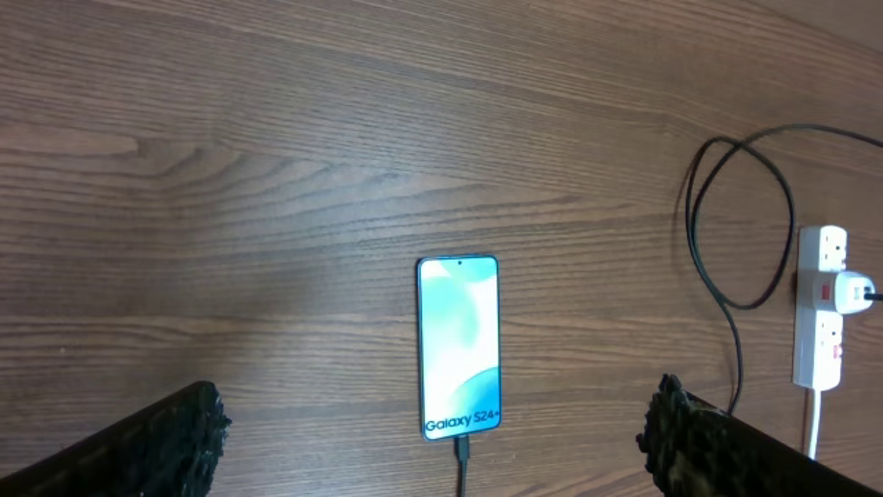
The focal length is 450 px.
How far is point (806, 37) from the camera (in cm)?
57.0
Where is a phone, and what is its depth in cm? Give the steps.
Position in the image: (458, 285)
Edge pixels: (457, 255), (462, 433)
Size in the image = sqrt((462 - 457)^2 + (433 - 255)^2) = 178 px
Real size: about 15.8 cm
Distance from the camera = focal length * real size / size in the image = 450 * 15.8 / 178 = 39.9 cm
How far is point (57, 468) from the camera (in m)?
0.059
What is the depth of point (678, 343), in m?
0.501
